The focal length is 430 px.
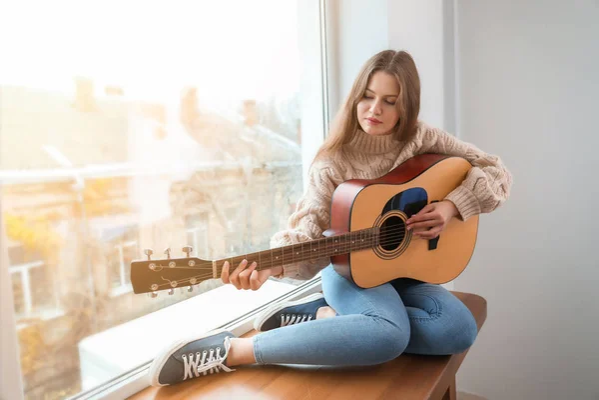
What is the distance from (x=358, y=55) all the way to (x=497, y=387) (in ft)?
4.66

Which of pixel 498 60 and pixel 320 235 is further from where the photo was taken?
pixel 498 60

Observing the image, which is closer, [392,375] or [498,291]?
[392,375]

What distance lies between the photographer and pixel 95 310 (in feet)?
3.37

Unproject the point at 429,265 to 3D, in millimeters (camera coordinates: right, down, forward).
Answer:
(364, 183, 1200)

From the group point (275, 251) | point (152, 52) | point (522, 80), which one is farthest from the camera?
point (522, 80)

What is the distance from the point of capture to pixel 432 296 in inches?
46.2

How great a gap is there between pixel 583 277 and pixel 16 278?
1.71 meters

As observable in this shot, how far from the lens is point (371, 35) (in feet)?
5.37

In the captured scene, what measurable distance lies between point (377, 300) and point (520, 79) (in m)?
1.01

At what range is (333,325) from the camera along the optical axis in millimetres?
1027

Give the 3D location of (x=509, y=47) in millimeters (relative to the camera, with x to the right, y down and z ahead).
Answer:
(753, -545, 1537)

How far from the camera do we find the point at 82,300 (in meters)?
1.00

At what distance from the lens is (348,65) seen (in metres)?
1.71

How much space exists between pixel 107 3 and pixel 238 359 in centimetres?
92

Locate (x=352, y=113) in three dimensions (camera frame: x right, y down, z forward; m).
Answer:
(0.15, -0.25, 1.23)

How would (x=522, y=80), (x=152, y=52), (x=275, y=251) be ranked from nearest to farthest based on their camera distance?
1. (x=275, y=251)
2. (x=152, y=52)
3. (x=522, y=80)

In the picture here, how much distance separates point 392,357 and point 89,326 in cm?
73

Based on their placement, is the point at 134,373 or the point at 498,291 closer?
the point at 134,373

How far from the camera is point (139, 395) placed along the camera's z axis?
1.01m

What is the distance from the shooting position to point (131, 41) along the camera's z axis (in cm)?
108

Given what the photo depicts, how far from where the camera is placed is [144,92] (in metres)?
1.12

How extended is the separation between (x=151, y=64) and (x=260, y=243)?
69 centimetres
